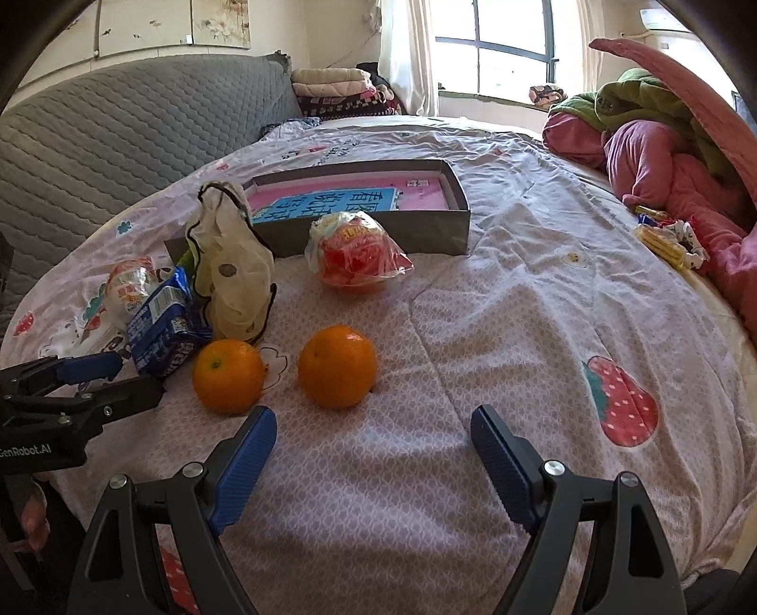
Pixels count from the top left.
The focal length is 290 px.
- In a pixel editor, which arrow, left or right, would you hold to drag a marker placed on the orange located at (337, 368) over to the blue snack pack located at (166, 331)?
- left
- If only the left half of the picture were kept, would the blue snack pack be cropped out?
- no
